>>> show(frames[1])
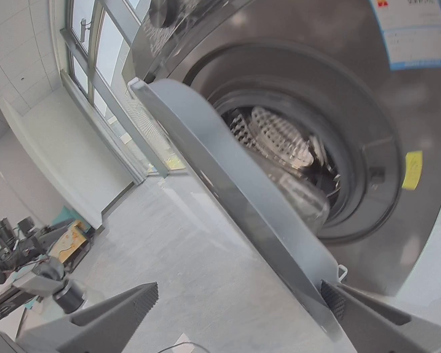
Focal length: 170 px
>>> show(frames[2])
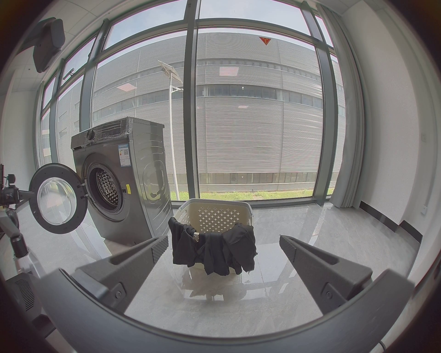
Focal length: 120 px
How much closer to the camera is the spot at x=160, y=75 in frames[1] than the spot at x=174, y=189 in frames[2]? 92.5 cm
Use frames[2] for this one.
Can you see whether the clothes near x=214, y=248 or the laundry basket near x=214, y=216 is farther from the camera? The laundry basket
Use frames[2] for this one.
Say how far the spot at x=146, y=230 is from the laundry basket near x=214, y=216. 42.3 cm
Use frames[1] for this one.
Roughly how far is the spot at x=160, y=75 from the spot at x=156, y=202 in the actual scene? 193.0 cm
